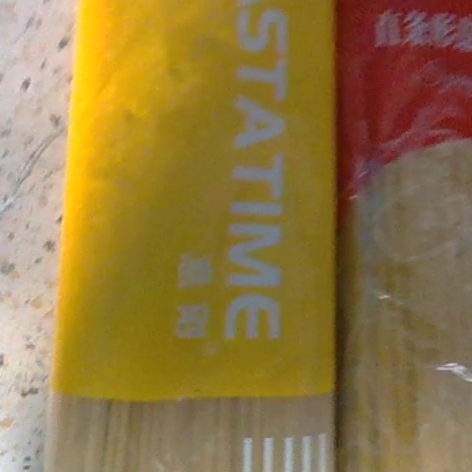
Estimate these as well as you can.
tool-frame move to the red pack seen at (452,117):
right: 7.0 centimeters, up: 1.2 centimeters, forward: 8.9 centimeters
forward gap from fingertips along the gripper's axis to the yellow PASTATIME pack seen at (195,198):
6.2 centimeters
the yellow PASTATIME pack seen at (195,198) lateral offset from jaws:
left: 1.0 centimeters
